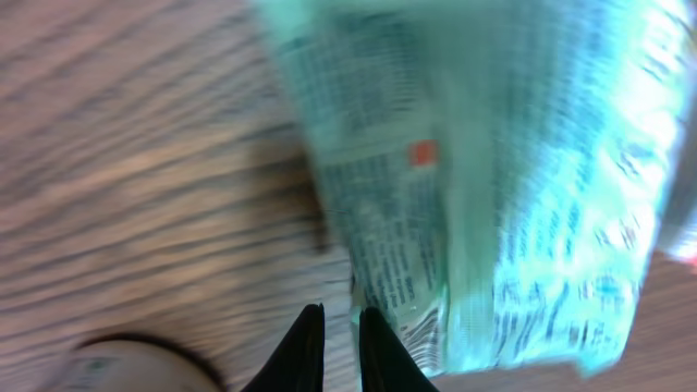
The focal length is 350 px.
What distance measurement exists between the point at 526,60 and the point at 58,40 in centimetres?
11.9

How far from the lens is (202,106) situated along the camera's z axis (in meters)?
0.096

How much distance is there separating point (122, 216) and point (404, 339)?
9.4 cm

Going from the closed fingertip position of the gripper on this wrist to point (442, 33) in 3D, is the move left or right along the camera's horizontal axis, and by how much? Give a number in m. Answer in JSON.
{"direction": "right", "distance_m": 0.024}

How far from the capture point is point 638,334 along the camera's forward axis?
119mm

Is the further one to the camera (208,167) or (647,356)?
(647,356)

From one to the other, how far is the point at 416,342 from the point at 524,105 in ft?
0.237

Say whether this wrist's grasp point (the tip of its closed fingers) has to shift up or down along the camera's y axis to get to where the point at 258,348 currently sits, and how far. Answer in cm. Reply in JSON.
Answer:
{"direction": "down", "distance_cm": 2.1}

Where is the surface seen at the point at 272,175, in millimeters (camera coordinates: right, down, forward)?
(-21, -5, 102)

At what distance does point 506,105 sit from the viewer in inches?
3.52

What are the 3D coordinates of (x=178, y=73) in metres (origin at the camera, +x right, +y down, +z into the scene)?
(-0.044, -0.032, 0.093)

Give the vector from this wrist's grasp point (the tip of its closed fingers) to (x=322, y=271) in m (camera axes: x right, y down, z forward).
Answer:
(-0.007, -0.010, 0.019)

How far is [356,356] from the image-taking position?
12.6cm

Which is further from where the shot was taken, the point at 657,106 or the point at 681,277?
the point at 681,277

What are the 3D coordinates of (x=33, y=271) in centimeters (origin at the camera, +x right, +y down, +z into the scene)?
(-10.4, 2.6, 11.7)

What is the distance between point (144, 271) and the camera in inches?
4.56

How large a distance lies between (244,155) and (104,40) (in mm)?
45

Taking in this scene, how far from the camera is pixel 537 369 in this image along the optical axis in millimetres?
126

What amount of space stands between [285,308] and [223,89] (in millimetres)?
72

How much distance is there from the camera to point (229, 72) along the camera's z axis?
0.092 m

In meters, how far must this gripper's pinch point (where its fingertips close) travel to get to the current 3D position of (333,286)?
0.022

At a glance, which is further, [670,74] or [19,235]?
[19,235]

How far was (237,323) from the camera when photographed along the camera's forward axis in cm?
12.2

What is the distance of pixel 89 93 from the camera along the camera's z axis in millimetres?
95
